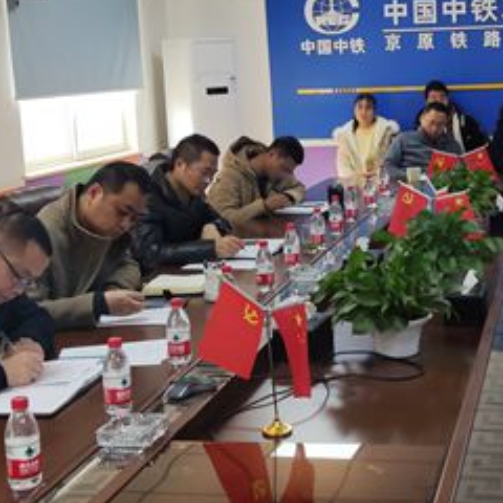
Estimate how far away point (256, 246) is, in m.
4.95
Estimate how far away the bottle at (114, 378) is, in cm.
266.8
